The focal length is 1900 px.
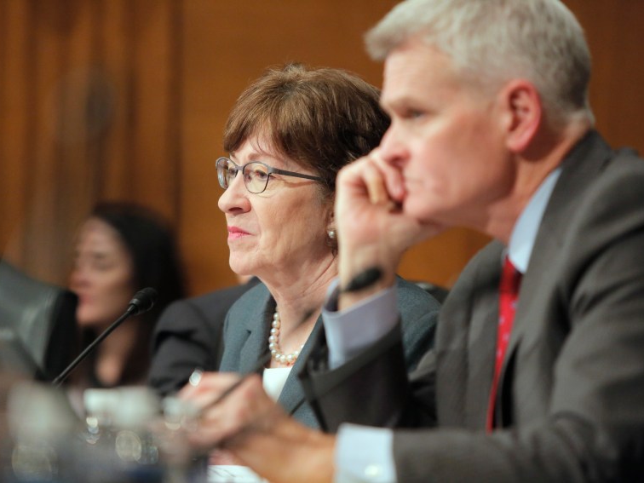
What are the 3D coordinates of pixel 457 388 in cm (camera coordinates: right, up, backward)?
(24, -26, -330)

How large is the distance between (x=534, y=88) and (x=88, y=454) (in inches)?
40.6

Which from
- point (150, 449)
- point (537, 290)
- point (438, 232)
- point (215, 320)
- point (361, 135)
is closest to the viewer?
point (150, 449)

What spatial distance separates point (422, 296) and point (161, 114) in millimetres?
5002

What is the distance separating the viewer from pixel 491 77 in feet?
9.94

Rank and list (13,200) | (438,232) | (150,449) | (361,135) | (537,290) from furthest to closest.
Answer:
(13,200)
(361,135)
(438,232)
(537,290)
(150,449)

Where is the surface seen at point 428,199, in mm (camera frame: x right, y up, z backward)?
(177, 69, -3150)

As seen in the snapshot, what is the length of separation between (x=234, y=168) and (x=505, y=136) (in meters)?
1.92

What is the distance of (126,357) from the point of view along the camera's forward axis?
8.64 m

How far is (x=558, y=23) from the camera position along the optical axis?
3.05 metres

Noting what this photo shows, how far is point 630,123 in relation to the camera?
9481 mm

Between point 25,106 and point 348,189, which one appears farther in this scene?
point 25,106

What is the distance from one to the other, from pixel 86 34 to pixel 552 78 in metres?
6.61

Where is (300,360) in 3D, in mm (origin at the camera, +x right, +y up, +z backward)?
(-52, -286, -4567)

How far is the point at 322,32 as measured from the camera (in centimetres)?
948

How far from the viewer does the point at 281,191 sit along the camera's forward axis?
15.6 ft

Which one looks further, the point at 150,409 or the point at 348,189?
the point at 348,189

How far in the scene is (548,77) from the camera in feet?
9.95

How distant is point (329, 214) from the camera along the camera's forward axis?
16.0 ft

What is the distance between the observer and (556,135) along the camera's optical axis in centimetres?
310

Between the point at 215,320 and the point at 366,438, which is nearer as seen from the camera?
the point at 366,438

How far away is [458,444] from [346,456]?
7.7 inches

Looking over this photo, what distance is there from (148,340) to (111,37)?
5.34 feet
